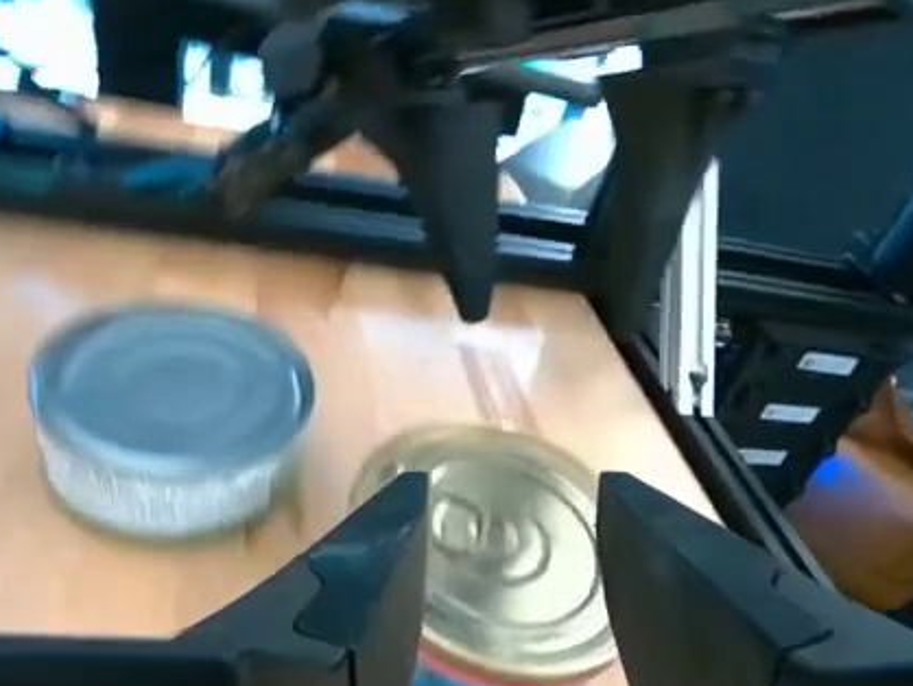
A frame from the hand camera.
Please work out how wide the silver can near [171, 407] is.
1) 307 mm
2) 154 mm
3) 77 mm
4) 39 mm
3)
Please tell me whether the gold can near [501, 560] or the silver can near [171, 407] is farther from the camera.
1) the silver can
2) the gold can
1)
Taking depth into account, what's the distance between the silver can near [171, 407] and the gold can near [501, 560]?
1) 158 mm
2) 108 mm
2)
